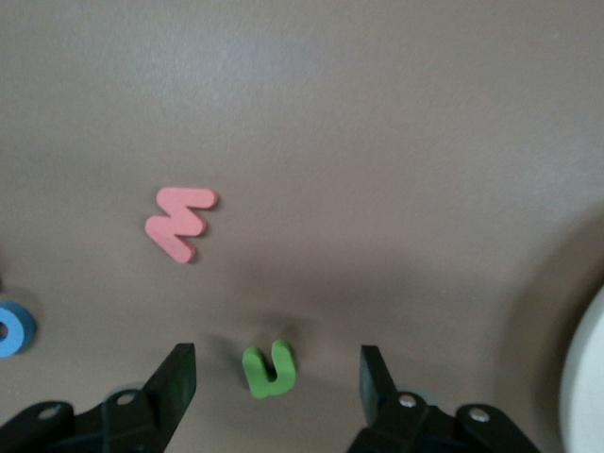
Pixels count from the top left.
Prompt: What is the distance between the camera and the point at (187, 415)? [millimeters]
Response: ~185 mm

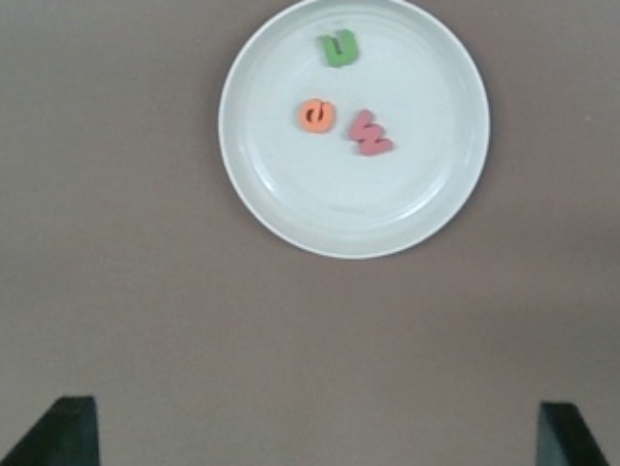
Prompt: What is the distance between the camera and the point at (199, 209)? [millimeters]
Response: ~598 mm

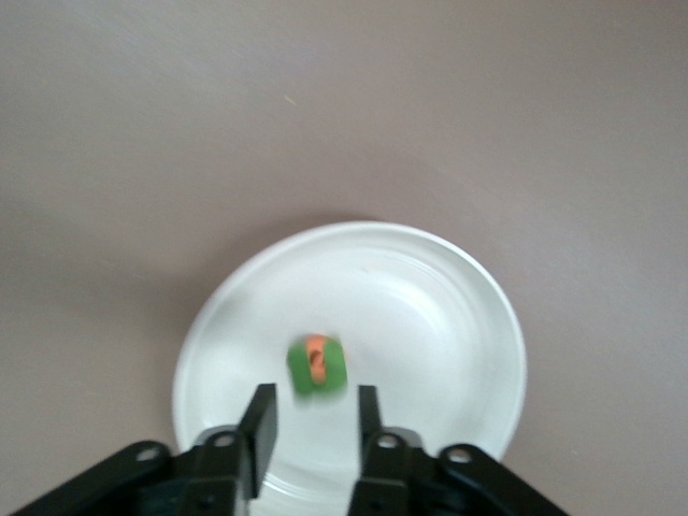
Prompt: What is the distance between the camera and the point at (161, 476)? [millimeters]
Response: ~106 mm

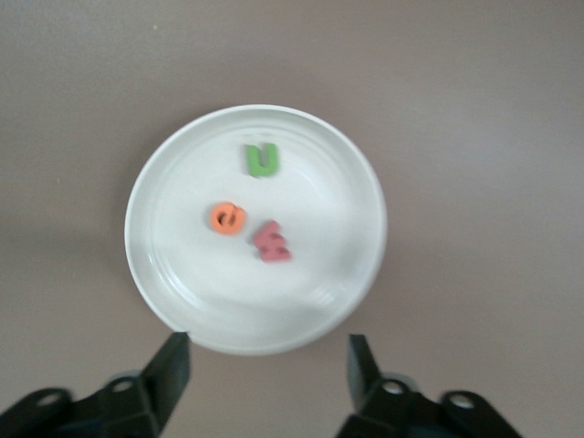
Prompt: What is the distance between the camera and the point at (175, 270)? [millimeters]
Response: ~282 mm

